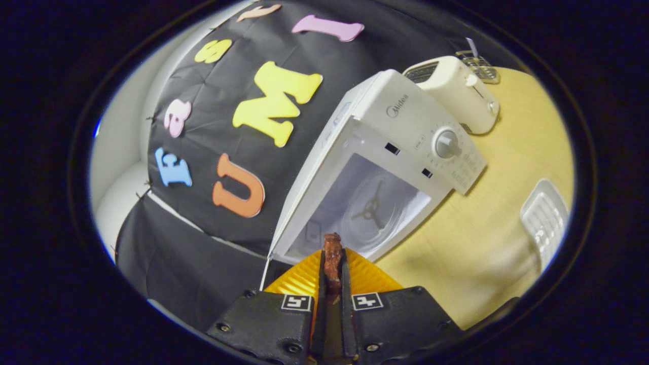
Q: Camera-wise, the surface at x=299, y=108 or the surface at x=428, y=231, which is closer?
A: The surface at x=428, y=231
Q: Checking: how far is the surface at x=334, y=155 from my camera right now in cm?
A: 19.1 centimetres
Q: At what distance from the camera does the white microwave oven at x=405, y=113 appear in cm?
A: 14.8 centimetres
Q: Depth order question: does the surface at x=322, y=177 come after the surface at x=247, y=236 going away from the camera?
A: No
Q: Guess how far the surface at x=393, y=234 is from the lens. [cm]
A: 32.3 centimetres
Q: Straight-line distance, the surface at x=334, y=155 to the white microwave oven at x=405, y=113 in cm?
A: 10.3 centimetres
